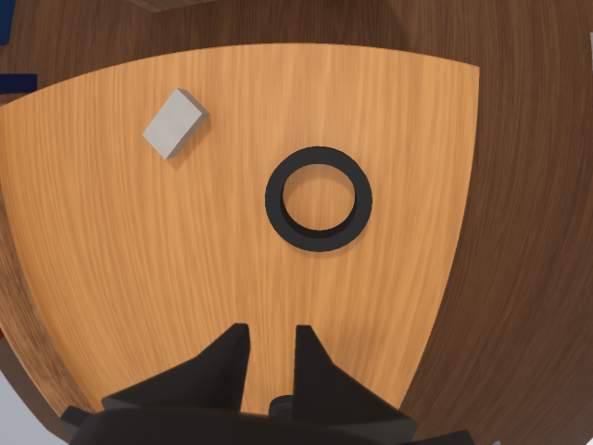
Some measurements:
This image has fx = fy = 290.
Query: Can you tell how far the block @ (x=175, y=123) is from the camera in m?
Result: The distance from the camera to the block @ (x=175, y=123) is 0.265 m.
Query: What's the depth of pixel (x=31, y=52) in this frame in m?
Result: The distance between the lens and pixel (x=31, y=52) is 0.794 m.
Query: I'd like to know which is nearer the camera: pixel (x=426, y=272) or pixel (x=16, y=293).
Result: Looking at pixel (x=426, y=272) and pixel (x=16, y=293), what sits nearer the lens is pixel (x=426, y=272).
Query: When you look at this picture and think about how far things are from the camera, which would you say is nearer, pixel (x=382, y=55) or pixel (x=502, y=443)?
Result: Depth-wise, of pixel (x=382, y=55) and pixel (x=502, y=443), the nearer is pixel (x=382, y=55).
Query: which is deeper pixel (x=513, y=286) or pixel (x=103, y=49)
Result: Of pixel (x=513, y=286) and pixel (x=103, y=49), the camera is farther from pixel (x=513, y=286).
